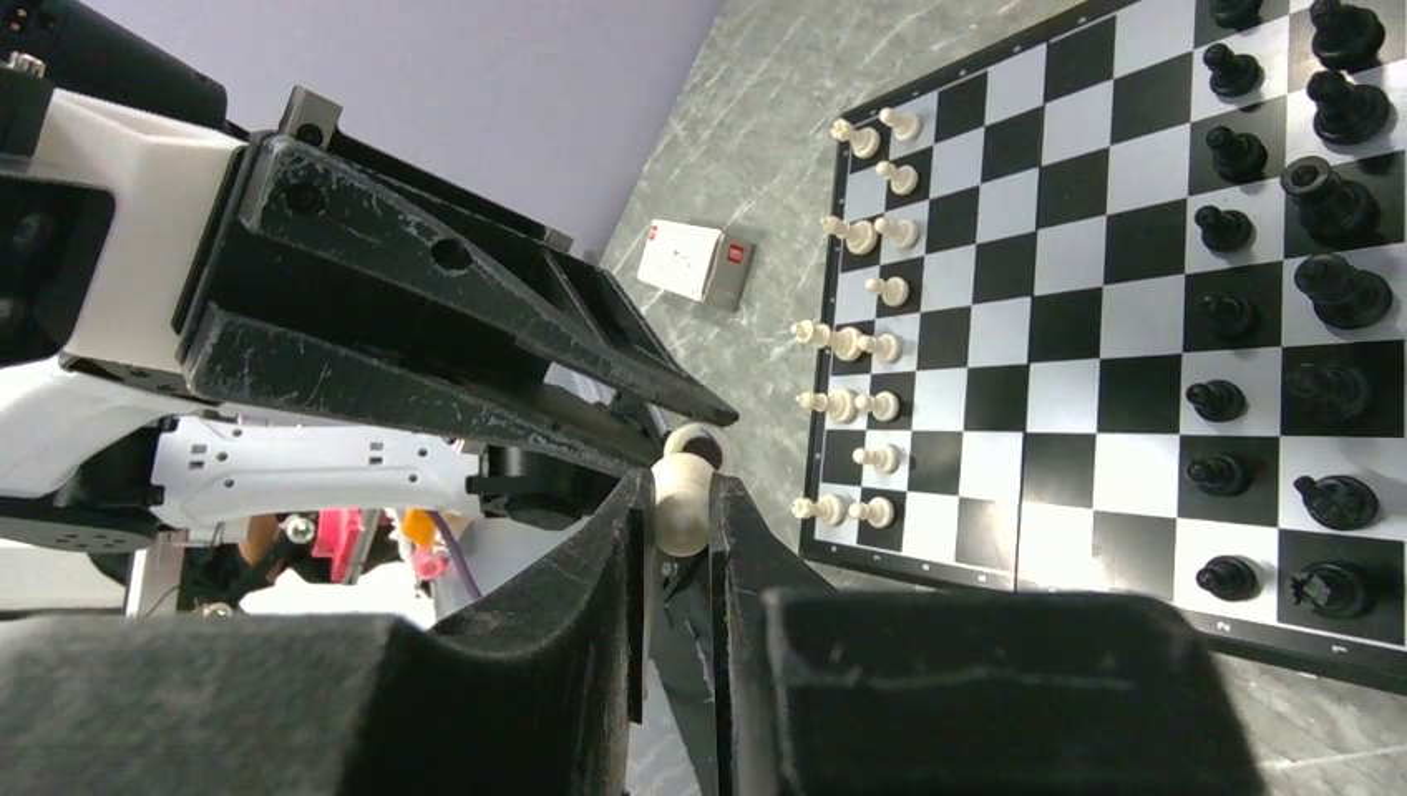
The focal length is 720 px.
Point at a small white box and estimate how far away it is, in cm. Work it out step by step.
Pixel: (696, 261)
Opposite edges: (684, 295), (706, 227)
Apparent size = sqrt((706 - 684)^2 + (295 - 227)^2) = 71 px
Actual size: about 5.3 cm
Depth = focal length * actual size / apparent size = 720 * 5.3 / 71 = 53.7 cm
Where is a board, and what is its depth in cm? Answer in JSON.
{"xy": [1047, 431], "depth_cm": 31.5}
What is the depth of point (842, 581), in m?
0.400
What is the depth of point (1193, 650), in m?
0.034
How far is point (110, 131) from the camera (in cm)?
15.4
